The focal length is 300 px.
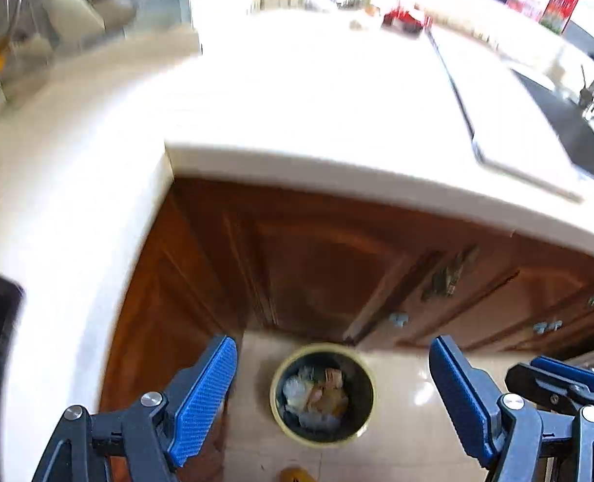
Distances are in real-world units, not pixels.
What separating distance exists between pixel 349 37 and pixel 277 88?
0.199m

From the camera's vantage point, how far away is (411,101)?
0.269m

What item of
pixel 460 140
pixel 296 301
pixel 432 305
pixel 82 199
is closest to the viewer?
pixel 82 199

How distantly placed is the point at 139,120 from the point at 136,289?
0.158 meters

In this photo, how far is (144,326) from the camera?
0.879ft

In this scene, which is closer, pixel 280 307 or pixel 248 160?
pixel 248 160

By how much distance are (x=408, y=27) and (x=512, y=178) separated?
0.354m

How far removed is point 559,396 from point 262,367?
2.657 ft

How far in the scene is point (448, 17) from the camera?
1.531 feet

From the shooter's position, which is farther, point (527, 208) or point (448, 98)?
point (448, 98)

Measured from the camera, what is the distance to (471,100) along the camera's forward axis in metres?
0.276

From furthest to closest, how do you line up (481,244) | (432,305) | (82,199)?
(432,305) → (481,244) → (82,199)

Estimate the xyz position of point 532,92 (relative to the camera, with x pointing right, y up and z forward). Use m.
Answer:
(0.525, 0.360, 0.466)

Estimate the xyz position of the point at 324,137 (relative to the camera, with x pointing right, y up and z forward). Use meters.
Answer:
(0.021, 0.082, 0.228)

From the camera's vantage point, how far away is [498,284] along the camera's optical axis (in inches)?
15.05

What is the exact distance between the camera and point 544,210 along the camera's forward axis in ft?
0.689

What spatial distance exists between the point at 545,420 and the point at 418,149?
0.220 metres

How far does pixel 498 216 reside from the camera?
234 millimetres

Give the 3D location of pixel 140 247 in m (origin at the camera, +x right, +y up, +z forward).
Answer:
(-0.126, -0.003, 0.217)

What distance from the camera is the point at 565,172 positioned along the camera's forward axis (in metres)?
0.230

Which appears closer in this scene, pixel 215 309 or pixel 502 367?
pixel 215 309

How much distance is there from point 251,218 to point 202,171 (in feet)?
0.290

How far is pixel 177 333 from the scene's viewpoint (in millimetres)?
361
